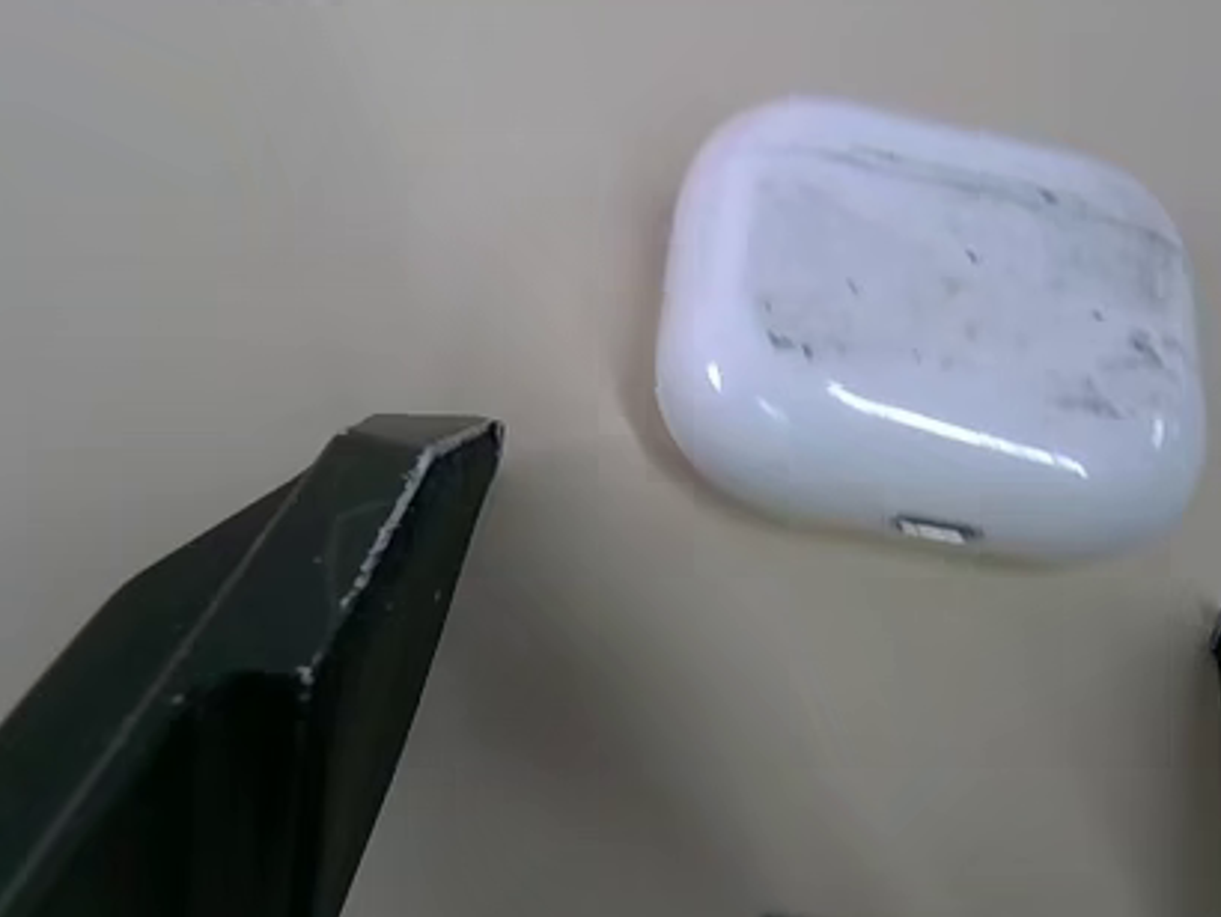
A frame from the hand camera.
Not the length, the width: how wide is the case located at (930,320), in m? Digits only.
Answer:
0.045
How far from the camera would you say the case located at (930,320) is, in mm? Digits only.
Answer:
93
